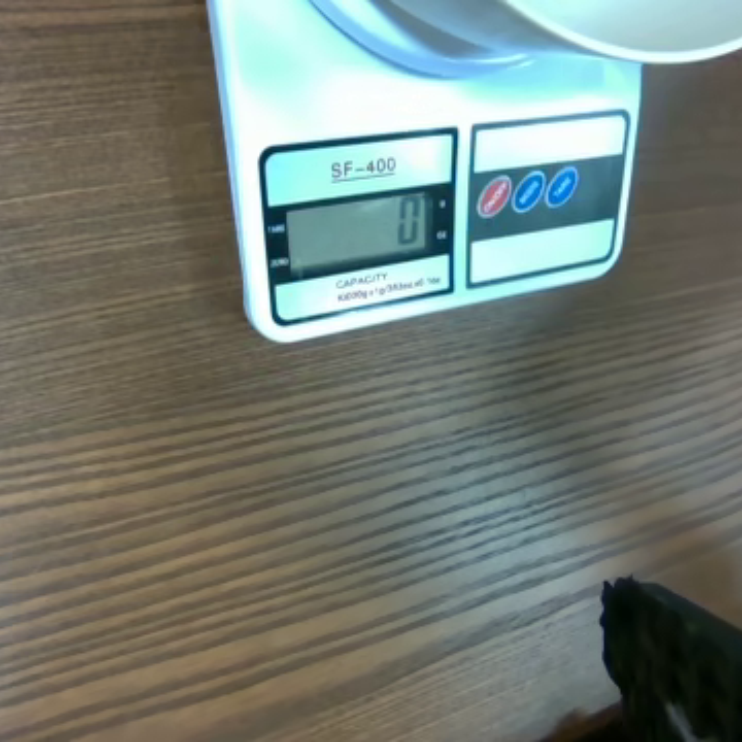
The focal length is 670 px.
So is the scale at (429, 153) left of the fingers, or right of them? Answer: From what I can see, right.
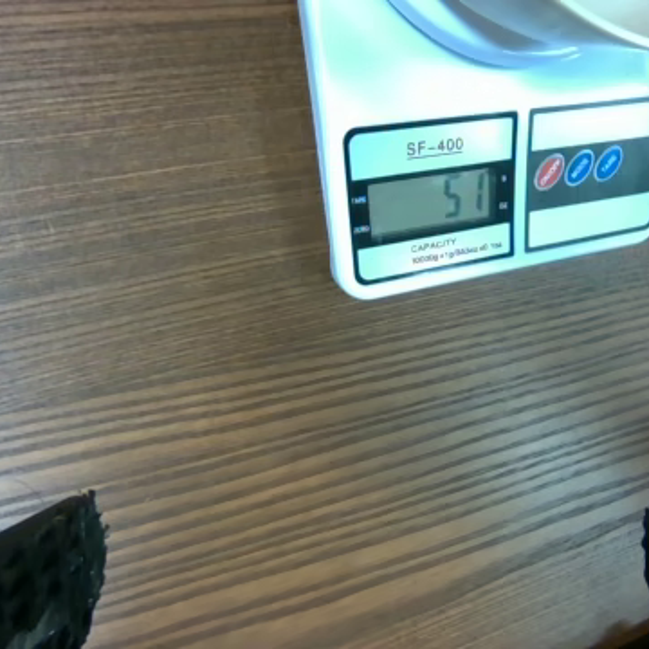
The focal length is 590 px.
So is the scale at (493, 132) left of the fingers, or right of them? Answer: From what I can see, right.
